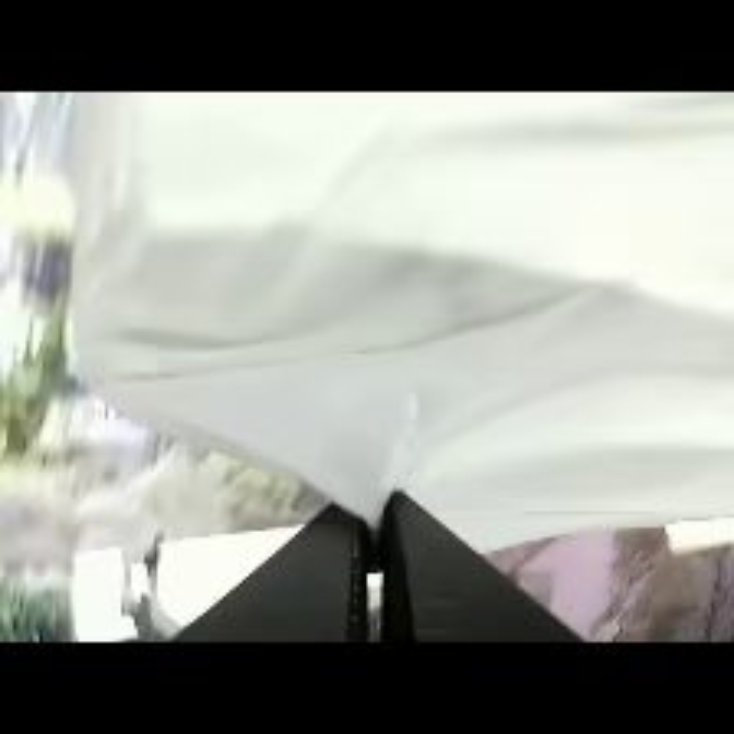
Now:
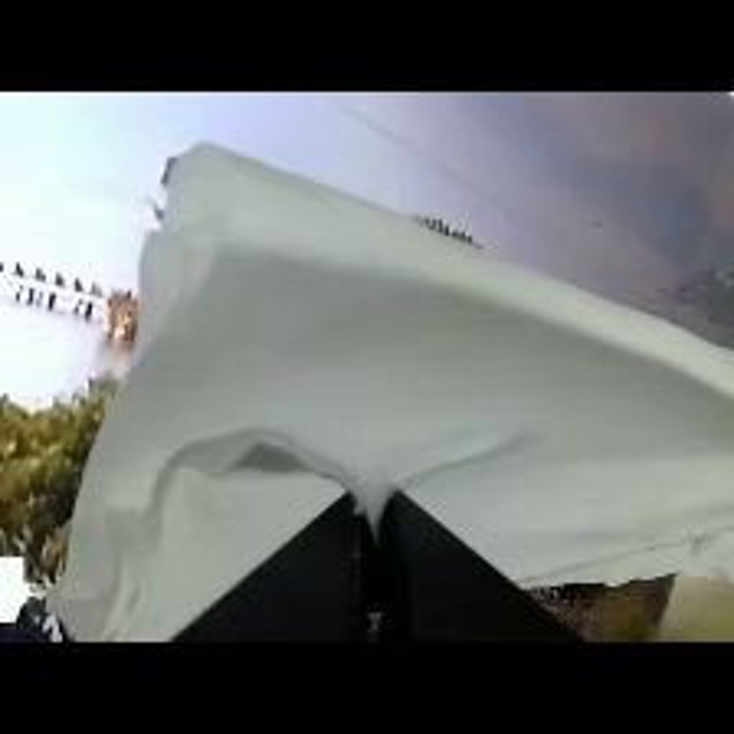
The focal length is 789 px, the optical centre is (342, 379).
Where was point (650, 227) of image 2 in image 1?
out of view
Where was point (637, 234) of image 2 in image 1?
out of view
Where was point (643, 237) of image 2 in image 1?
out of view
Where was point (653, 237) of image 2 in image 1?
out of view
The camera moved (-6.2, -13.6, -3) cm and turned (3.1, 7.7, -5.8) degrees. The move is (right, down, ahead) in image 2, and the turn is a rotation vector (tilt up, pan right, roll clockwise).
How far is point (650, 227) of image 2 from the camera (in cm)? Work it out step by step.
Same point in image 1: out of view, so can't triangulate
Depth ≈ 42.3 cm
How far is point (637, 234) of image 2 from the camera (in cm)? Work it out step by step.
Same point in image 1: out of view, so can't triangulate
Depth ≈ 41.3 cm
